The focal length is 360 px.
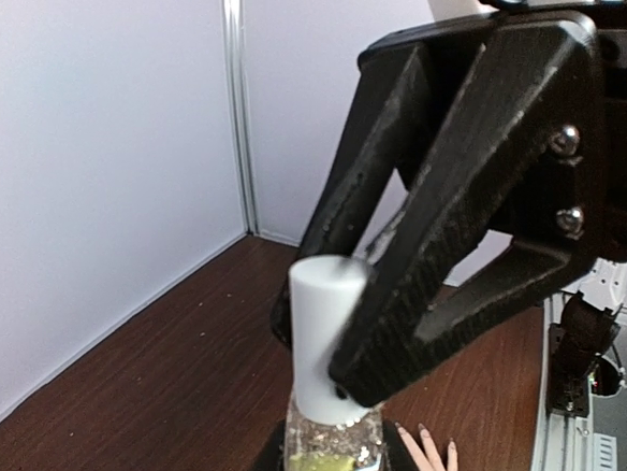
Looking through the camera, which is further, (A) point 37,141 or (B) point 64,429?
(A) point 37,141

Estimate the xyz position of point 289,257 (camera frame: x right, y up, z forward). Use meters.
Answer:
(-0.054, -0.049, 0.801)

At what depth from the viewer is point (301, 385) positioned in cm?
6.5

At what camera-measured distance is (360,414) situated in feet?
0.217

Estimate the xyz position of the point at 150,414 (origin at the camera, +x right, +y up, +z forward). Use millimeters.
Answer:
(-235, -252, 437)

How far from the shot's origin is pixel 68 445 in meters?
0.373

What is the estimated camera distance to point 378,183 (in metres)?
0.076

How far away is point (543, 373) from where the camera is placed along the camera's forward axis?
450 mm

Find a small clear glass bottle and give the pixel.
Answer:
(331,455)

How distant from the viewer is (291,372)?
50.9cm

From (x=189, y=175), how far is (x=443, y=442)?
0.689m

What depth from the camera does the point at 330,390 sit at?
0.207 ft

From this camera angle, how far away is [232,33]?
74.1 cm

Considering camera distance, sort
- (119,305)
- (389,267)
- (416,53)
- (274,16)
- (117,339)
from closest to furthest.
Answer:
1. (389,267)
2. (416,53)
3. (117,339)
4. (119,305)
5. (274,16)

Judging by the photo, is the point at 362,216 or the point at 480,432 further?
the point at 480,432

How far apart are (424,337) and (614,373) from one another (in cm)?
61.2

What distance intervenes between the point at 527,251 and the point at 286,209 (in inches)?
31.77

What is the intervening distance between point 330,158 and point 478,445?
0.605 meters

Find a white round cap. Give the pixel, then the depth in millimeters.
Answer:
(322, 336), 60 millimeters
